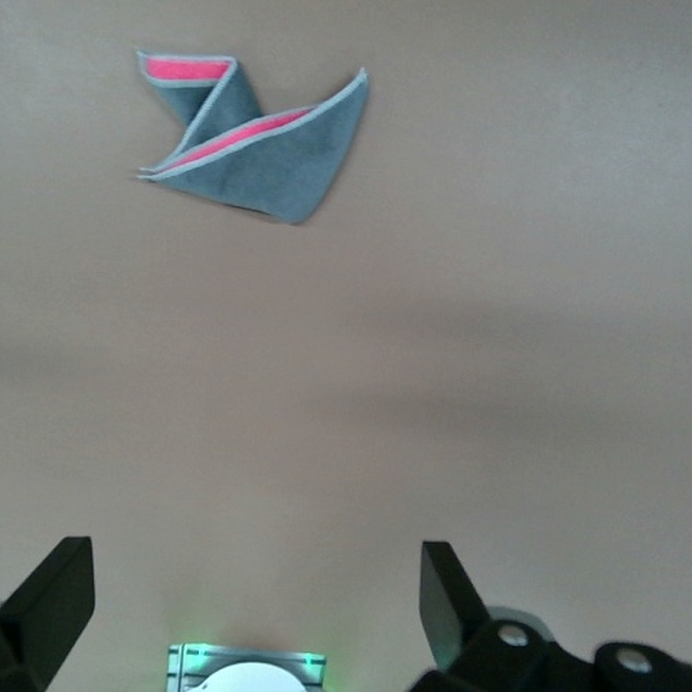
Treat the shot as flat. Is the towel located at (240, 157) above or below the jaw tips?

The towel located at (240, 157) appears above the jaw tips in the shot.

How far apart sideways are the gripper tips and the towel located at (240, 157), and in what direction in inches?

Should be 1.5 inches to the left.

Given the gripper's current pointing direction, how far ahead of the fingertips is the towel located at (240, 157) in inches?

Roughly 13.4 inches.

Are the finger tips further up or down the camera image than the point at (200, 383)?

The finger tips are further down in the camera image.

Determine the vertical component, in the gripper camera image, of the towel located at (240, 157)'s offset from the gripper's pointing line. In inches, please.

A correction of 7.3 inches up.

